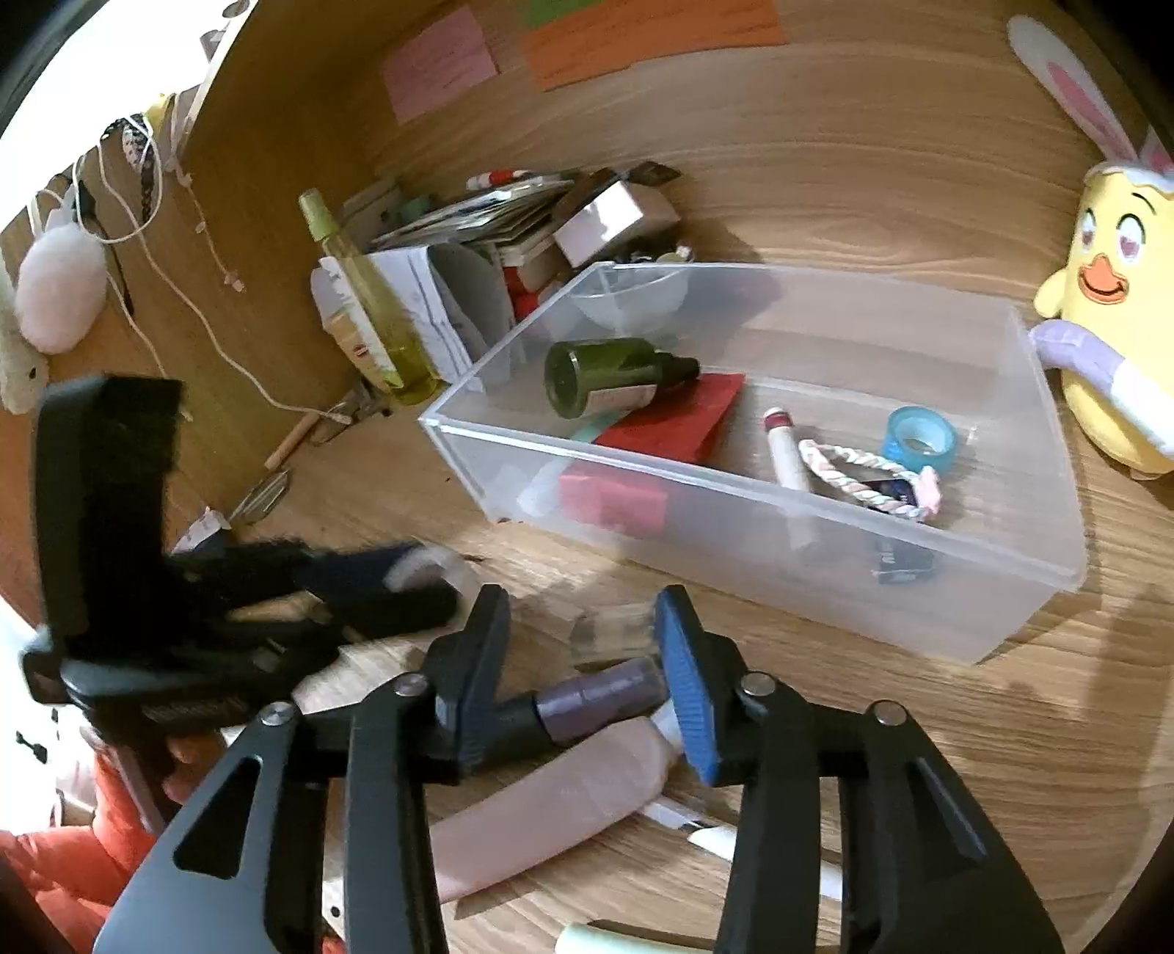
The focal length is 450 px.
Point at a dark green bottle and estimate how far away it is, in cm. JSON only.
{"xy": [617, 372], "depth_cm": 22.5}
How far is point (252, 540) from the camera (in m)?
0.34
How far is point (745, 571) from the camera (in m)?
0.16
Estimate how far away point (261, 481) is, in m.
0.41
